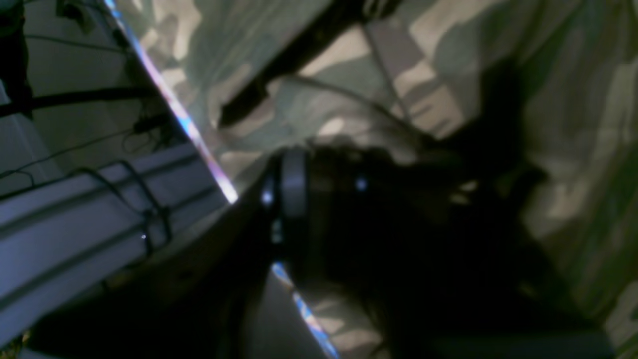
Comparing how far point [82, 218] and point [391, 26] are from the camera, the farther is point [82, 218].
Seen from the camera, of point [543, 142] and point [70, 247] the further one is point [70, 247].
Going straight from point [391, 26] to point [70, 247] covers 7in.
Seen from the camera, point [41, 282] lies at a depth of 5in.
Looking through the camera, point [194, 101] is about 6in away.
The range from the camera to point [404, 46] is 4in.
